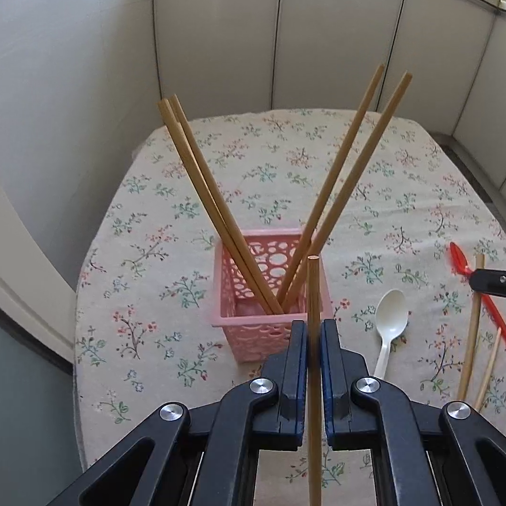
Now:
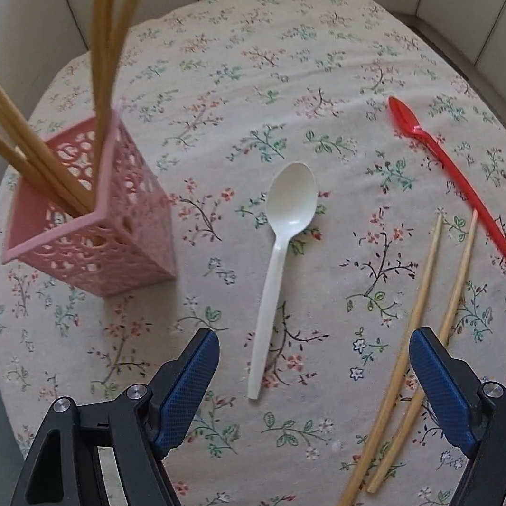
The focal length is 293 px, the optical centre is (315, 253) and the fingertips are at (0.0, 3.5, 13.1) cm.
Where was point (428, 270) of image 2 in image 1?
[469, 366]
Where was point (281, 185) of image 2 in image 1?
[385, 304]
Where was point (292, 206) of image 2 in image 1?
[392, 319]
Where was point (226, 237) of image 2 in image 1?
[344, 334]
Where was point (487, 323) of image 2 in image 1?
[503, 402]
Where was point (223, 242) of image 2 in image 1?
[343, 338]
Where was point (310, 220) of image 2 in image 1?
[403, 330]
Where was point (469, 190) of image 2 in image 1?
[496, 314]
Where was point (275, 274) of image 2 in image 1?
[383, 364]
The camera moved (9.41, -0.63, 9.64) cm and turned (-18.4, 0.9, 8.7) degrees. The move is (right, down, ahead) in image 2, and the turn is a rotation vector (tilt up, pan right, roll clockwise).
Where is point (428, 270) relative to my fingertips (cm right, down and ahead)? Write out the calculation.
Match in image 1: (469, 366)
Lens distortion: too large to triangulate
Depth ≈ 20.5 cm
Right of the camera ≈ 8.4 cm
Down from the camera ≈ 1.2 cm
From the fingertips = (right, down, depth) - fingertips = (8.4, 1.2, 20.5) - (0.0, 3.5, 13.1) = (8.4, -2.3, 7.4) cm
Would closing now pinch that exact spot? no
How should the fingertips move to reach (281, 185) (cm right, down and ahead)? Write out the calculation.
Match in image 1: (385, 304)
Lens distortion: small
Corrected for the turn = (385, 304) rotated by (18.4, -0.9, -8.7) degrees = (380, 199)
Parallax in x = 380 - 281 = 99 px
Pixels from centre = 380 - 315 = 65 px
Depth = (focal length × move right - pixels from centre × move ahead) / parallax = (293 × 9.41 - 65 × 9.64) / 99 = (2757.13 - 626.6) / 99 = 2130.53 / 99 = 21.5 cm
Right of the camera ≈ -2.6 cm
Down from the camera ≈ -5.1 cm
From the fingertips = (right, down, depth) - fingertips = (-2.6, -5.1, 21.5) - (0.0, 3.5, 13.1) = (-2.6, -8.6, 8.4) cm
Would closing now pinch that exact spot? no
